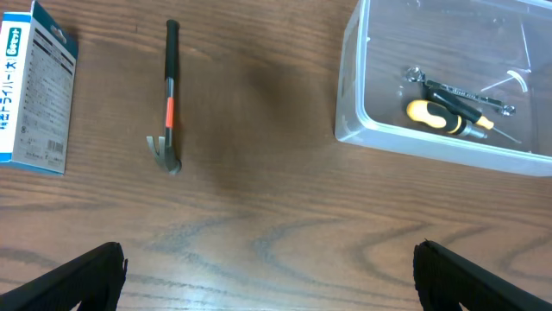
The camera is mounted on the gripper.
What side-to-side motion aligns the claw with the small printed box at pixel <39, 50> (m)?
0.217 to the left

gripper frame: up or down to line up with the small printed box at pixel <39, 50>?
up

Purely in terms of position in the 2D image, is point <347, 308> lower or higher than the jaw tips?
lower

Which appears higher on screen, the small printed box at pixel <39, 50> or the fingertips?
the small printed box at pixel <39, 50>

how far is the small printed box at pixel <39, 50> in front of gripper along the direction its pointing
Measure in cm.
19.8

